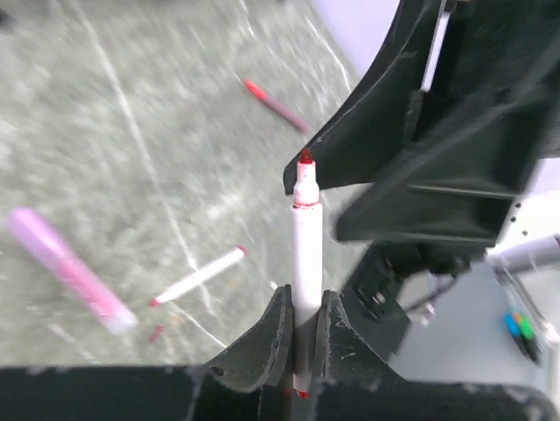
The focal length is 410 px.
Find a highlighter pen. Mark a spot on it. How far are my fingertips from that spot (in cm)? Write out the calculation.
Where the fingertips would meet: pixel (313, 299), depth: about 14.9 cm
Highlighter pen: pixel (31, 230), depth: about 29.0 cm
Ahead = object depth - fingertip depth = 29.0 - 14.9 = 14.1 cm
Right of the fingertips: about -21.0 cm
Down from the fingertips: about -3.3 cm
Distance = sqrt(ahead^2 + right^2 + down^2) = sqrt(14.1^2 + (-21.0)^2 + (-3.3)^2) = 25.5 cm
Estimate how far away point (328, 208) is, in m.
0.54
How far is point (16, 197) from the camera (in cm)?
30.5
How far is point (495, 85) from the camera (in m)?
0.15
